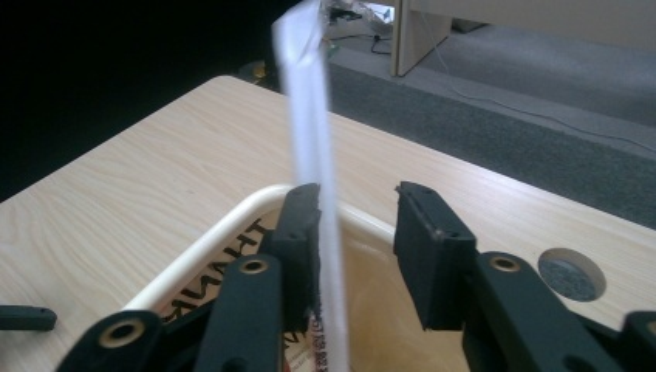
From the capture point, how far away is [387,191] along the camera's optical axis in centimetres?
36.0

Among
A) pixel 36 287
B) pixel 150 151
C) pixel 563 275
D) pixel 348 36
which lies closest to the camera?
pixel 563 275

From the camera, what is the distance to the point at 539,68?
1.637 meters

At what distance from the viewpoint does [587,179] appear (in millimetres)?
1157

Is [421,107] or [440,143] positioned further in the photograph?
[421,107]

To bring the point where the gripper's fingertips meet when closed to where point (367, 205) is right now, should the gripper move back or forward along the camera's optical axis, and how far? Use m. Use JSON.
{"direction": "forward", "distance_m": 0.236}

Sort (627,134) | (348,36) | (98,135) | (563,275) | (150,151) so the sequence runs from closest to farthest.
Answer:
(563,275)
(150,151)
(98,135)
(627,134)
(348,36)

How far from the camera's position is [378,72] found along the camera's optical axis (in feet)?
5.707

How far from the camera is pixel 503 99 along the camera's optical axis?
4.911 ft

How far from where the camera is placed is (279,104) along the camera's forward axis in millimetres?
486

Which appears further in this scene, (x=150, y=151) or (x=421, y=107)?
(x=421, y=107)

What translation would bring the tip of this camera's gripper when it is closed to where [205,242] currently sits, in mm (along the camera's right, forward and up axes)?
(-63, 37, -19)

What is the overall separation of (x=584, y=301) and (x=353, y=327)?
0.192 meters

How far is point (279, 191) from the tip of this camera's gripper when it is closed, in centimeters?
6.2

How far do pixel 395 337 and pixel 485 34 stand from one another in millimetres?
2146

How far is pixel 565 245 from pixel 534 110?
53.62 inches

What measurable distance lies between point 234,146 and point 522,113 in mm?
1393

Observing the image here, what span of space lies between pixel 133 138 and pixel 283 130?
21.1cm

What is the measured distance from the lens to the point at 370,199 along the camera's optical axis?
35.4 centimetres

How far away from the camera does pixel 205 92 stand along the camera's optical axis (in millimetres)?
528

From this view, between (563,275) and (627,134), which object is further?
(627,134)

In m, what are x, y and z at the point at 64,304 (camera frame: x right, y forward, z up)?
(-0.238, 0.302, -0.107)

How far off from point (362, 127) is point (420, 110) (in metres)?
1.146

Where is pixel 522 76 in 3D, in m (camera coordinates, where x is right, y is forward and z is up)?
(0.938, 1.609, 0.524)

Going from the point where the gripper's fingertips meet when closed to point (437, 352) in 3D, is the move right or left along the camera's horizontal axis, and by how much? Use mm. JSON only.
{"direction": "right", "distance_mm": 52}

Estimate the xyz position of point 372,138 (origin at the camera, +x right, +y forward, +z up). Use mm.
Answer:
(56, 420, 58)

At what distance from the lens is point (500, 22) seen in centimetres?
128.1
